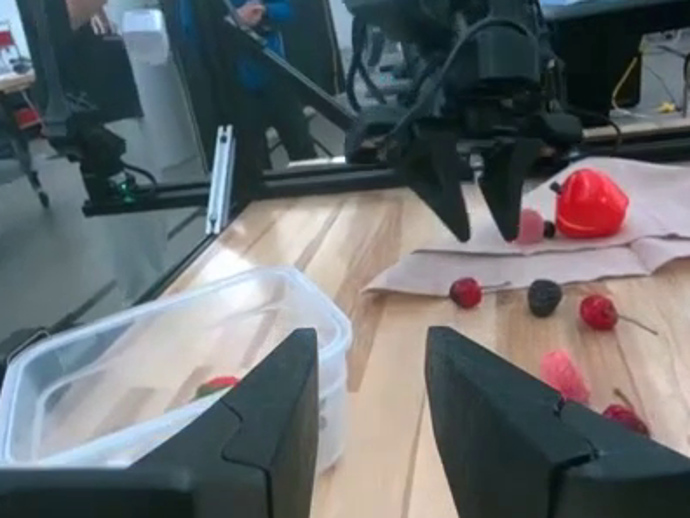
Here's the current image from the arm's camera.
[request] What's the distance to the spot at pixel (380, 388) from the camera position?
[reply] Close to 375 millimetres.
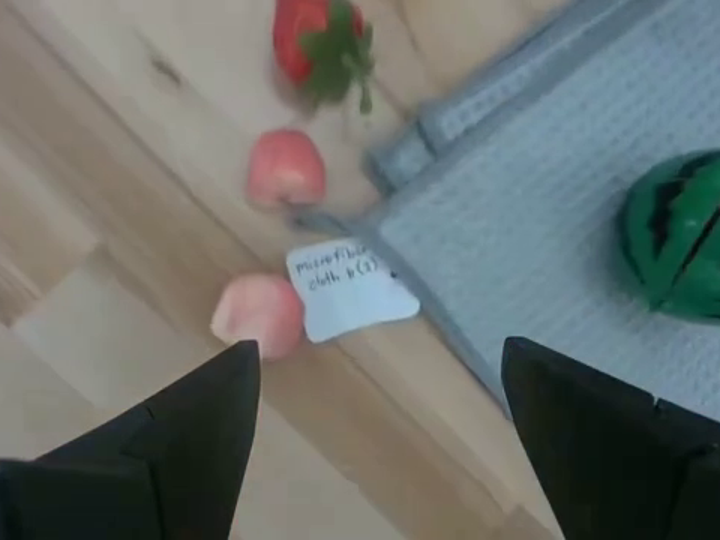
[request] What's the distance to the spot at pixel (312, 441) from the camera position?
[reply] Close to 190 millimetres.
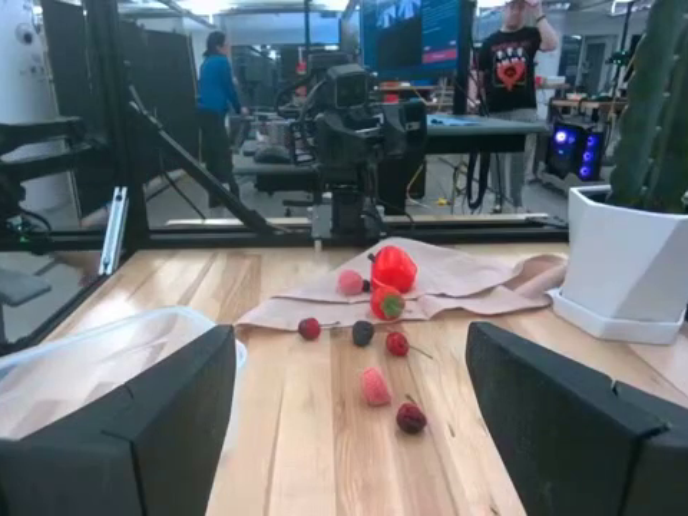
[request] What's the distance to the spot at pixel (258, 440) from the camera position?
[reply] Close to 361 millimetres.
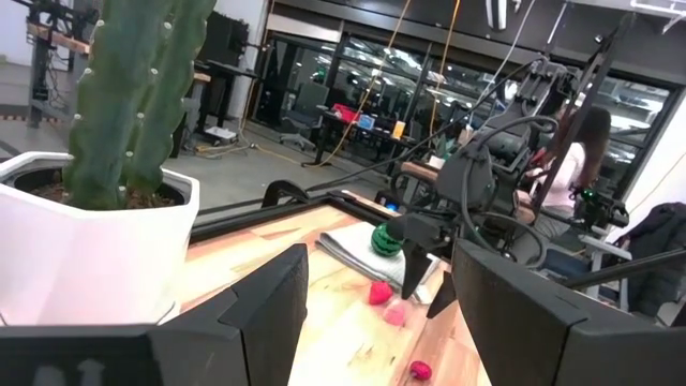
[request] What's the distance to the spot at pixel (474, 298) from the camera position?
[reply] Close to 91 millimetres.
